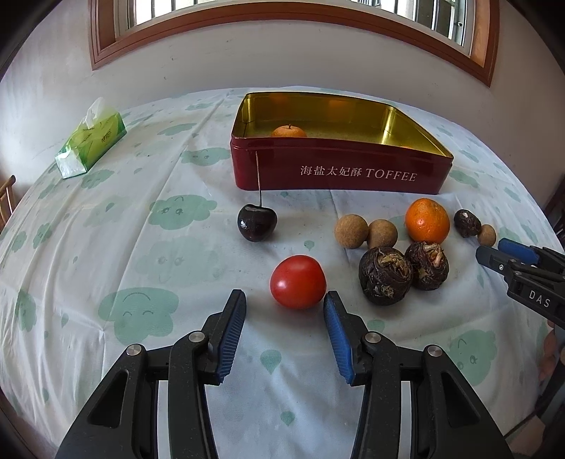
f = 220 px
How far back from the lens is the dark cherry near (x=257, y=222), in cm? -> 14.6 cm
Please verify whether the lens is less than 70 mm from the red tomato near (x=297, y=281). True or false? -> false
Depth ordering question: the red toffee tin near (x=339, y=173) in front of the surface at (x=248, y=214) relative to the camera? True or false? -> false
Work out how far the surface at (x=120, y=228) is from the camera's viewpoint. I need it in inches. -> 6.4 in
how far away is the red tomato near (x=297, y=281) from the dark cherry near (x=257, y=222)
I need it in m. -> 0.054 m
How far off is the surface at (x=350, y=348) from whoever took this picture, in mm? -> 69 mm
